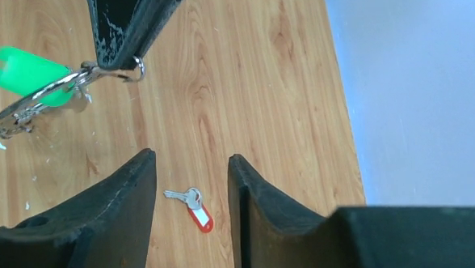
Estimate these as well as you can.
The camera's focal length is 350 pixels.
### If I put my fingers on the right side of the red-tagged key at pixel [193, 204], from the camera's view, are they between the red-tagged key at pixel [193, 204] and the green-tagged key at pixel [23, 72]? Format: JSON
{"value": "no"}

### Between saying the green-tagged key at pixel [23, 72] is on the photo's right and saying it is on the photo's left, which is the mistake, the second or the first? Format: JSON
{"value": "the first"}

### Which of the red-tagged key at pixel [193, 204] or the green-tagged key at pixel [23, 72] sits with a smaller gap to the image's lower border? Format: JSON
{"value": "the red-tagged key"}

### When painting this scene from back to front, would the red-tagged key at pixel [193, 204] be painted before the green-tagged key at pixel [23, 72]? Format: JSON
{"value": "yes"}

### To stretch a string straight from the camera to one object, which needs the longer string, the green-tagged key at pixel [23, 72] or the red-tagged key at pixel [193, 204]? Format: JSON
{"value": "the red-tagged key"}

